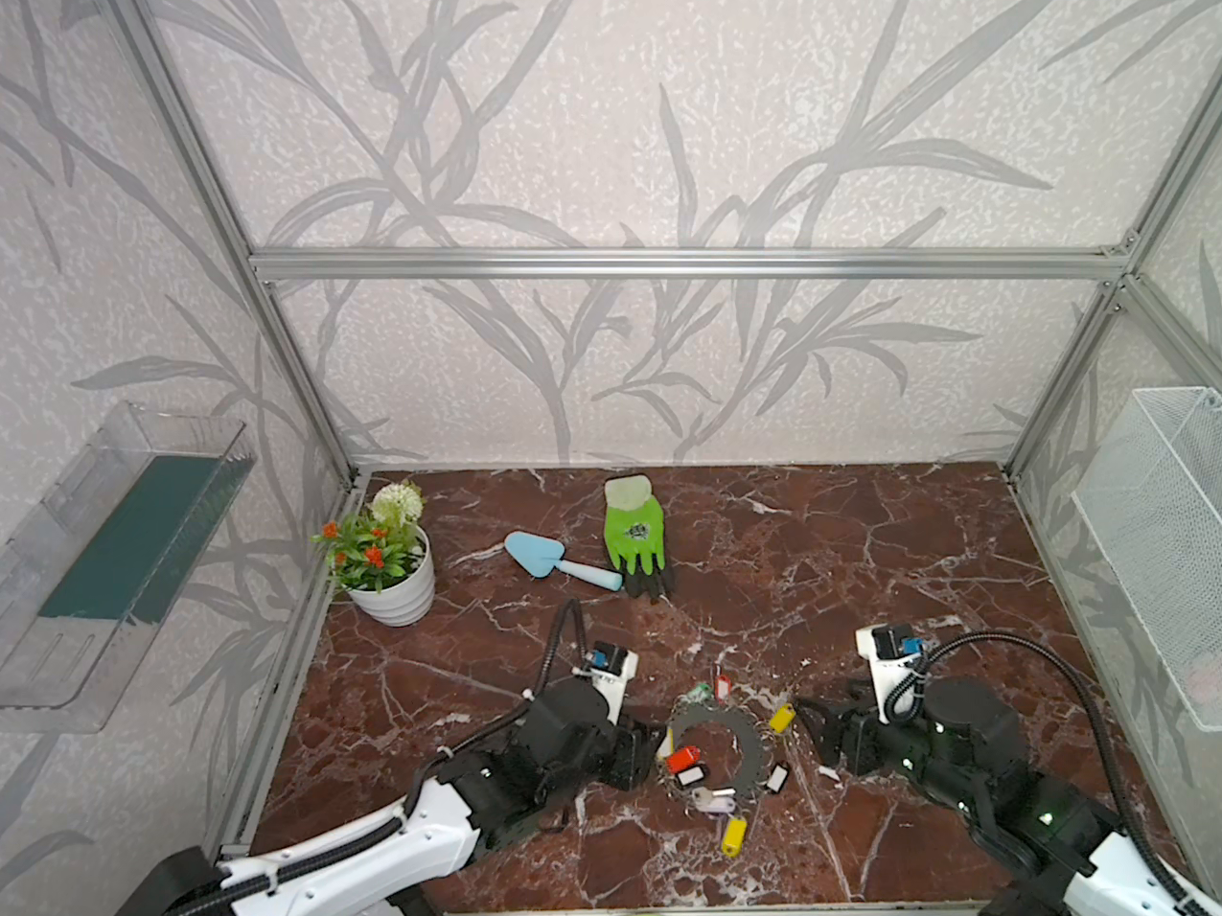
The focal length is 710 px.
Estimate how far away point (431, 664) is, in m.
0.99
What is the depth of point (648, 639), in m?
1.02
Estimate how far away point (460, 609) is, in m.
1.05
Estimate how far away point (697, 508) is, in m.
1.18
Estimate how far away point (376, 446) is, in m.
1.23
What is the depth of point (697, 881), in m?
0.81
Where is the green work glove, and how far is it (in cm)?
(634, 524), 113.6 cm
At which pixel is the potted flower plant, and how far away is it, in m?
(380, 557), 0.918 m
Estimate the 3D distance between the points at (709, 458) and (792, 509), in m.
0.18
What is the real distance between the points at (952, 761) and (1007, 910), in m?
0.20
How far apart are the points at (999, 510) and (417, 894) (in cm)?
102.3
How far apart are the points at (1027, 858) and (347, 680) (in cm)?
83.5
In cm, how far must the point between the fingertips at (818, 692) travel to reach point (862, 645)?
10.6
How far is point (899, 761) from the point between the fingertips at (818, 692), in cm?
13.1
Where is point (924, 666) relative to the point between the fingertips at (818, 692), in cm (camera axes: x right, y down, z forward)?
7.1, -5.1, -11.9
